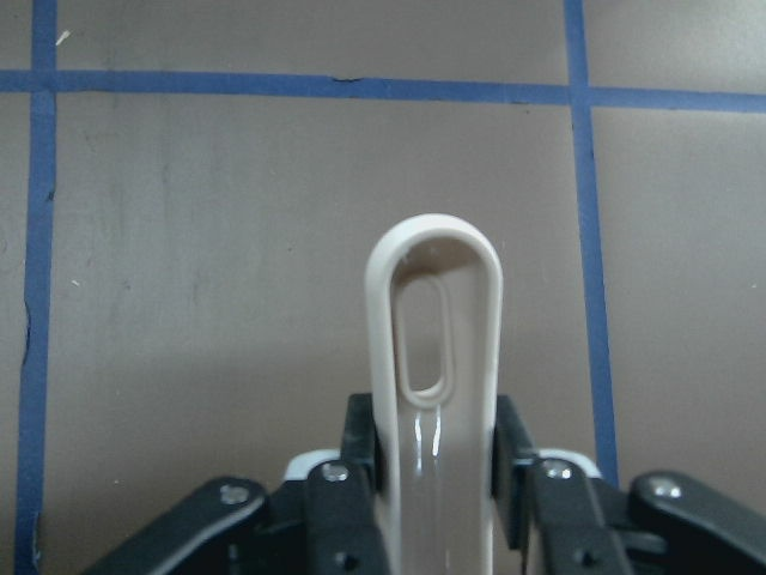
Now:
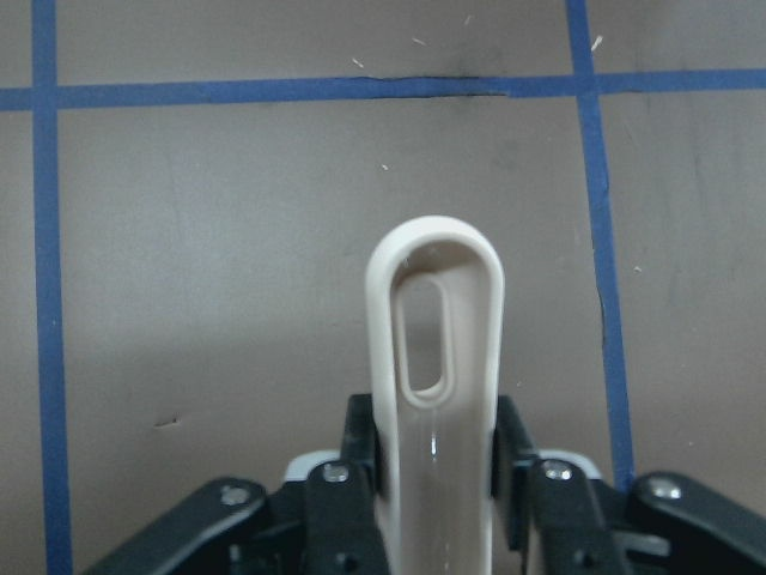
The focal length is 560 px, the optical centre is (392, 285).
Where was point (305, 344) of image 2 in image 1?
out of view
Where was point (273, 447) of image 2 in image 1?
out of view
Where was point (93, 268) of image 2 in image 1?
out of view
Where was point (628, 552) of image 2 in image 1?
on the gripper
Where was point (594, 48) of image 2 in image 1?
[59, 43]
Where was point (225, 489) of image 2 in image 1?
on the gripper
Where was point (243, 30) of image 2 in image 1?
out of view
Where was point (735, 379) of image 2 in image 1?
[182, 410]
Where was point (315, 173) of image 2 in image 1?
out of view
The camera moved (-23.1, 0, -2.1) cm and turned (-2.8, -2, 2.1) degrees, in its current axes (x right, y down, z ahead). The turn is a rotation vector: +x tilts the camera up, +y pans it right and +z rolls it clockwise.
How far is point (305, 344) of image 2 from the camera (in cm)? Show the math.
Same point in image 1: out of view, so can't triangulate
Depth ≈ 23.7 cm
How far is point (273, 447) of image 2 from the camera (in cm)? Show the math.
Same point in image 1: out of view, so can't triangulate
Depth ≈ 23.3 cm
